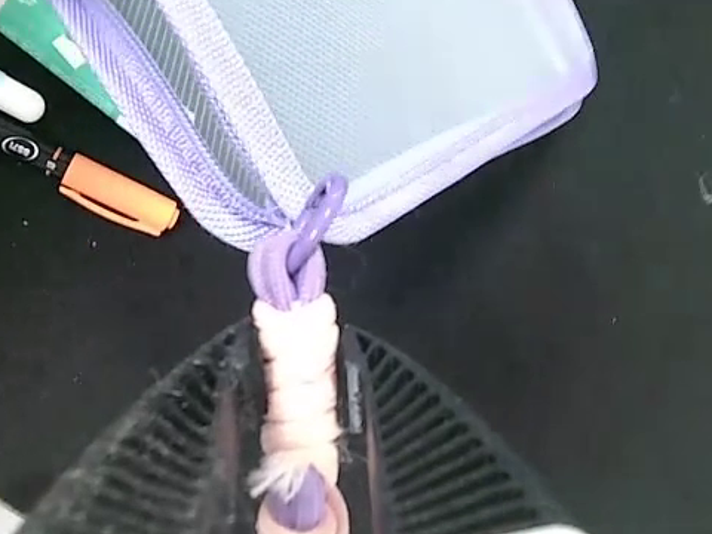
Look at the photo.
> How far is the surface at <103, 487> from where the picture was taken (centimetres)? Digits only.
9.1
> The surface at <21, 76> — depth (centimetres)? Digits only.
23.6
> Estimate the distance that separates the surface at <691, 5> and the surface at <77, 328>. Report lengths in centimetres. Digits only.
32.8
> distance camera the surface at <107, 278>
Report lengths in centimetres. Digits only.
25.0
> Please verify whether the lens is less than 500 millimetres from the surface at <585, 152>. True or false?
true
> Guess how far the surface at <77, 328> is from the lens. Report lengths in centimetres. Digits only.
24.8
